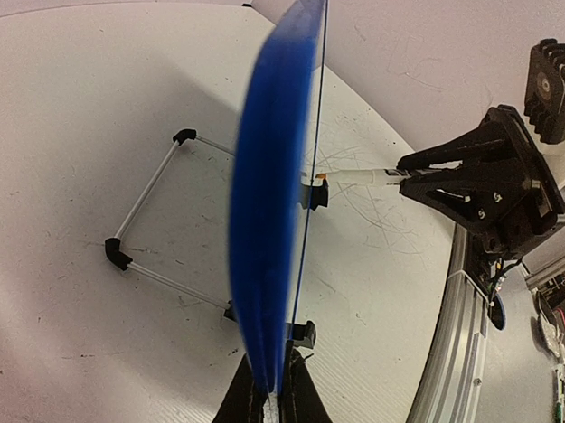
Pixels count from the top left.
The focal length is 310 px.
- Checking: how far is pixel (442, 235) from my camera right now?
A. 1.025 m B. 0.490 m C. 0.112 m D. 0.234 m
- B
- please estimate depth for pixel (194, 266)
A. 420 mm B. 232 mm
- B
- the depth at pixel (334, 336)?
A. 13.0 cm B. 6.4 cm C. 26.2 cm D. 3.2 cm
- C
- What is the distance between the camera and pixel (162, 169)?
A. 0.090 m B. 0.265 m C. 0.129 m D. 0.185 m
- B
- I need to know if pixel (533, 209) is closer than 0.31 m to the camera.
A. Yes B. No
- A
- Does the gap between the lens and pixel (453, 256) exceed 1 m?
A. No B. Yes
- A
